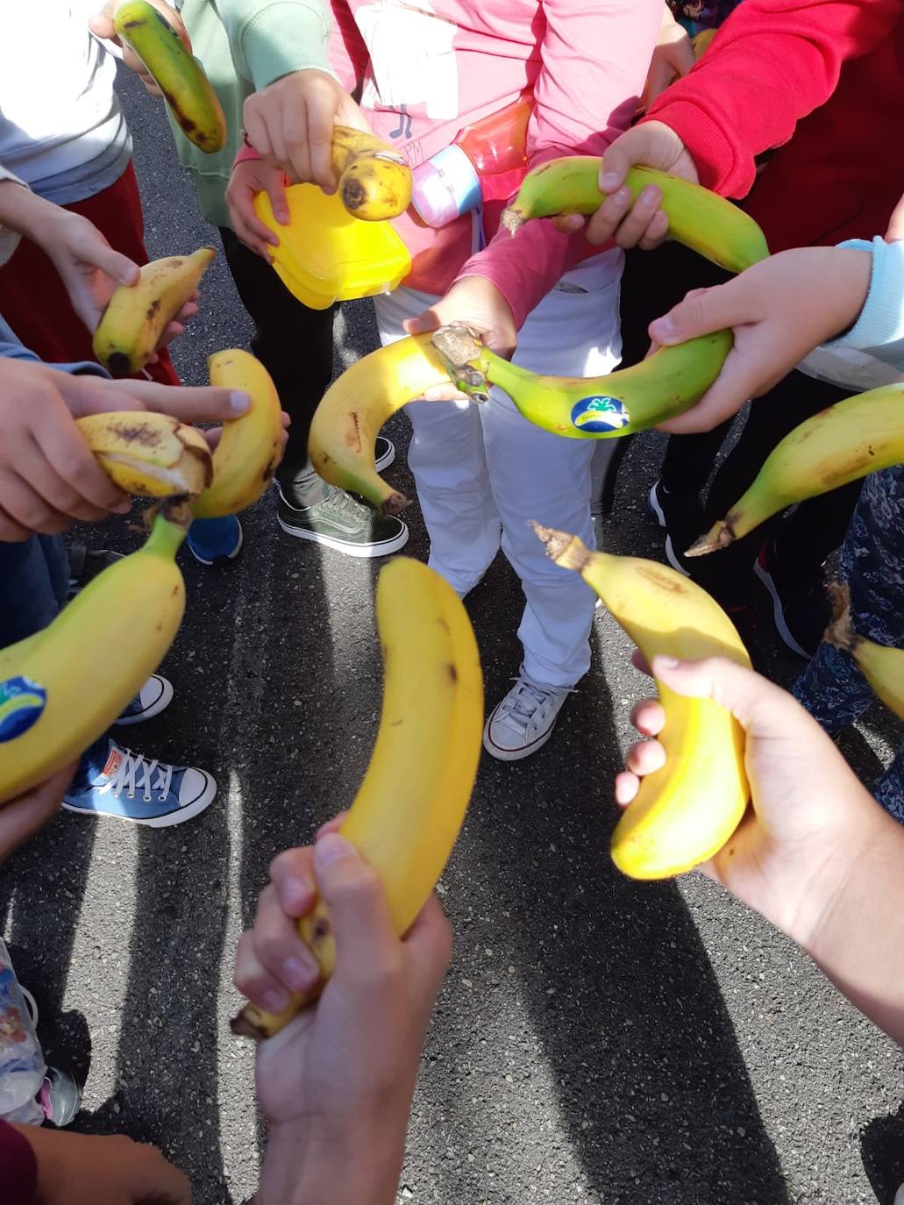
which farther the black and white sneaker at (343, 524) vs the green-tipped banana at (592, 394) = black and white sneaker
which farther the pink water bottle vs the sneaker at (146, 780) = sneaker
the pink water bottle grip opening (centimeters) = 6.5
the sneaker at (146, 780) width, estimated (centimeters) = 7.4
the white trousers at (517, 467) z-depth (centimeters) = 87.4
distance the green-tipped banana at (592, 394) to the sneaker at (146, 780) (centimeters) = 66.0
